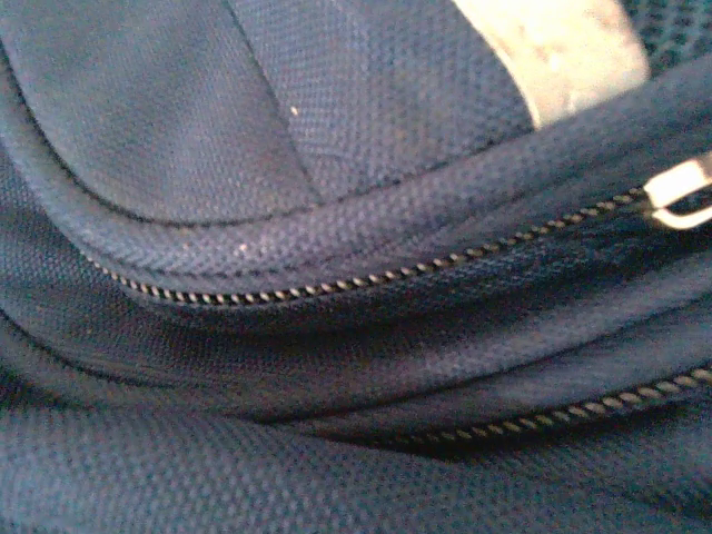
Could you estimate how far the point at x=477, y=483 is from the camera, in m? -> Estimated at 0.065 meters.
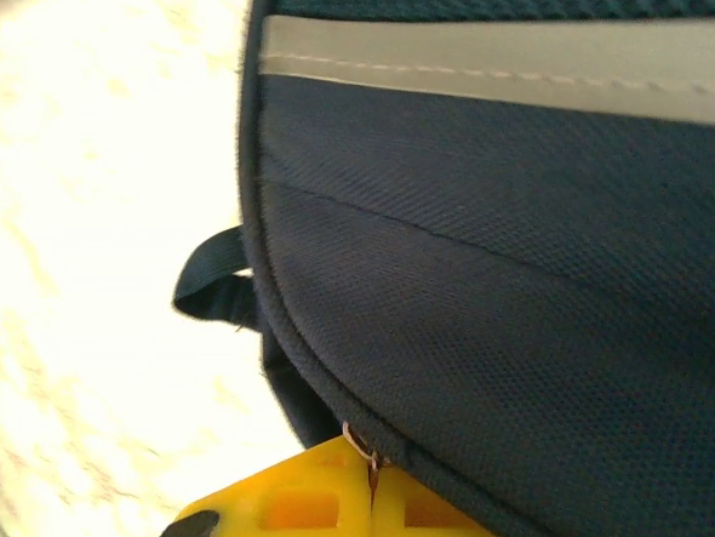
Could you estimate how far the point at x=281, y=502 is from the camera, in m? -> Estimated at 0.071 meters.
